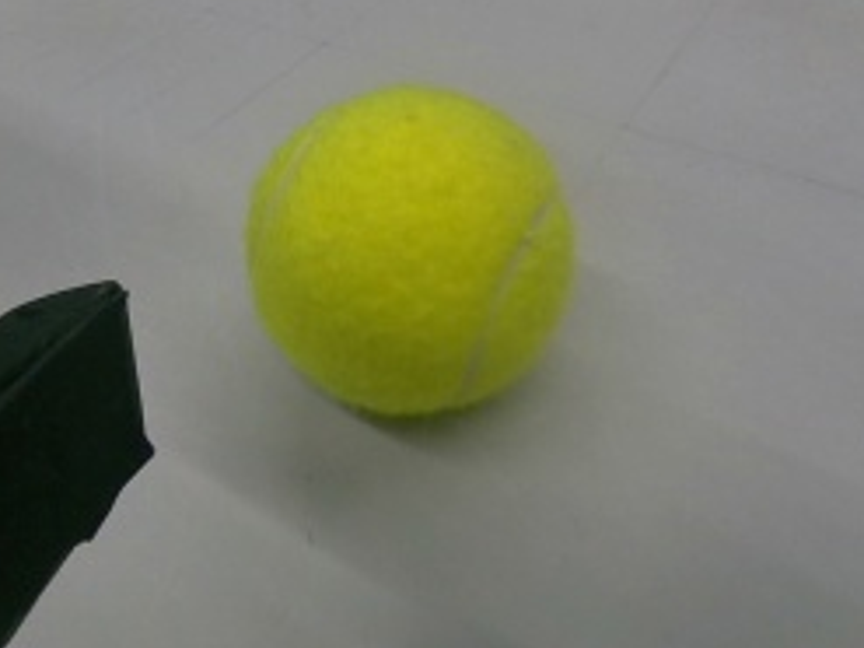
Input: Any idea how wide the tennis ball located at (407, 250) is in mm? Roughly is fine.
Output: 62 millimeters
